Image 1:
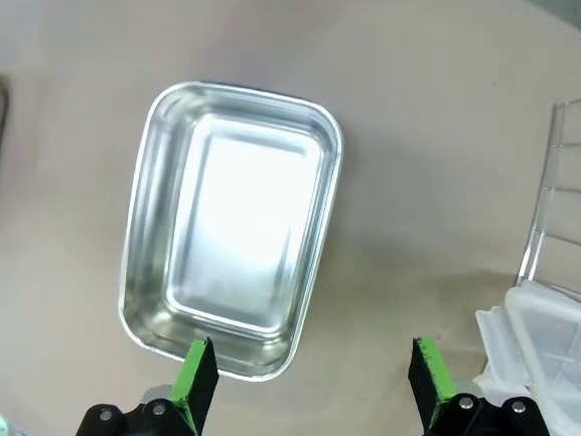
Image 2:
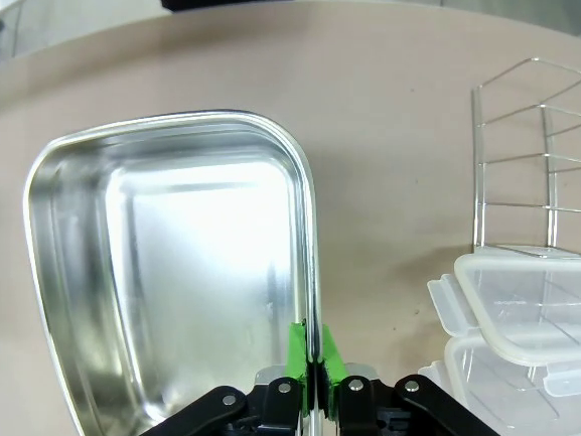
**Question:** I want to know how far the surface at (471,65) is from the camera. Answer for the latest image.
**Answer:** The depth is 30.4 centimeters.

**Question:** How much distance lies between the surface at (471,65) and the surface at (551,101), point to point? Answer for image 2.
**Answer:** Looks like 9.8 centimeters.

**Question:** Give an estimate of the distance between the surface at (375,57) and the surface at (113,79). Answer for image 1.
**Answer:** The distance is about 21.7 centimeters.

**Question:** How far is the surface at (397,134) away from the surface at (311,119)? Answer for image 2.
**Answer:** That's roughly 7.9 centimeters.

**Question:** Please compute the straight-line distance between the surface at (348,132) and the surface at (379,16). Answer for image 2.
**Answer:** I'd say 12.4 centimeters.

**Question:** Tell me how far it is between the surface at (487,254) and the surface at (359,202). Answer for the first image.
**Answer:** Roughly 11.2 centimeters.

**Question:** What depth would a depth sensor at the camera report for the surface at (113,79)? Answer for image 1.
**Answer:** About 27.3 centimeters.

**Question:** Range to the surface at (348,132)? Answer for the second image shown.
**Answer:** Looks like 31.8 centimeters.

